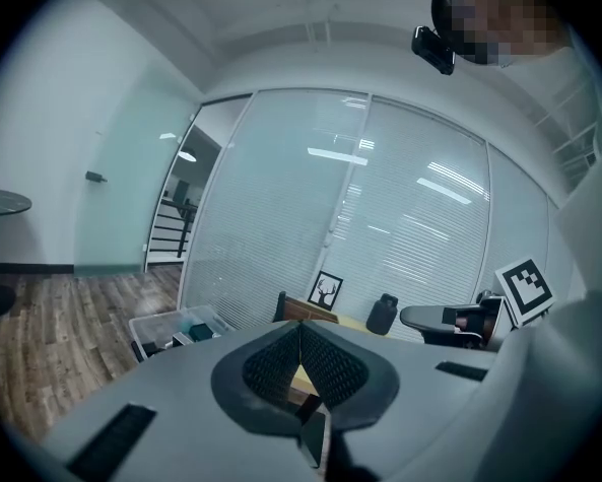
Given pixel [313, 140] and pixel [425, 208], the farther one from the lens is pixel [313, 140].
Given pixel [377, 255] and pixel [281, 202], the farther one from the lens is pixel [281, 202].
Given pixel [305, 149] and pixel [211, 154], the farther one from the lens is pixel [211, 154].
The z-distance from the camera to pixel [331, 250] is 93.7 cm.
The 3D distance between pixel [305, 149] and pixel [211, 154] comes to 214.5 cm.
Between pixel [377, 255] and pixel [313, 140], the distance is 91.6 cm.
